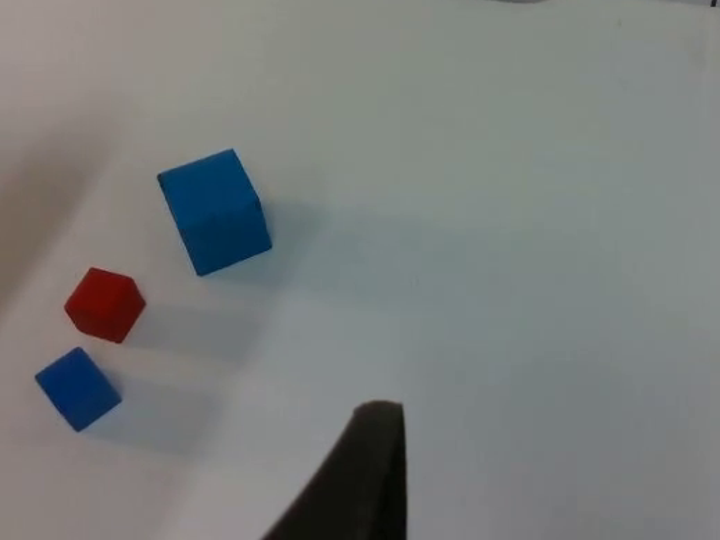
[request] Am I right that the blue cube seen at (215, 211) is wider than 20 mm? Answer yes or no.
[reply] yes
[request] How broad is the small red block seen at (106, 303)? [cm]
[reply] ~3.9 cm
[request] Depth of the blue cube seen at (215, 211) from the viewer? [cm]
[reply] ~50.4 cm
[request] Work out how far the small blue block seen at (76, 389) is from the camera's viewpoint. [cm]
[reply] ~45.8 cm
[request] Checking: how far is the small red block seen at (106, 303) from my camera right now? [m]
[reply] ~0.488 m
